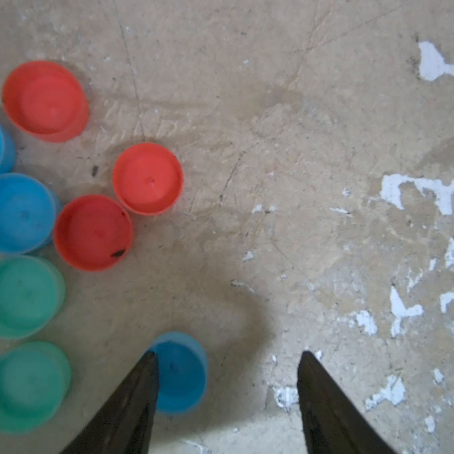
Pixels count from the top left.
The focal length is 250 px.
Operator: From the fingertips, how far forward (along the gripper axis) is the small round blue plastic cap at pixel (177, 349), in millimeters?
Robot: 7 mm
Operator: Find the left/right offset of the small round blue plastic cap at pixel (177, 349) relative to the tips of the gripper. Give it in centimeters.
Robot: Left 2.1 cm
